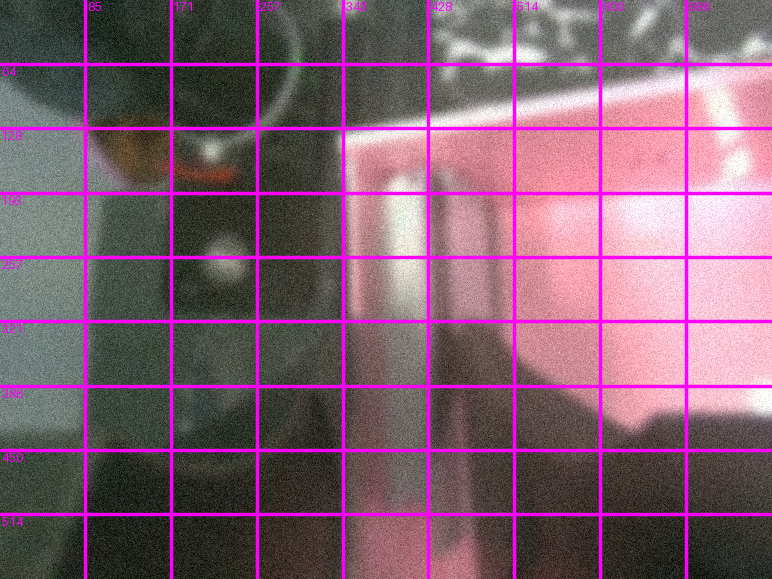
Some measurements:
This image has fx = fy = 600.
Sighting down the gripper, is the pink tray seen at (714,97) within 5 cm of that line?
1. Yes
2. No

2.

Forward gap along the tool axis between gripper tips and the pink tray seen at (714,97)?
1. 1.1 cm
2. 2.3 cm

2.

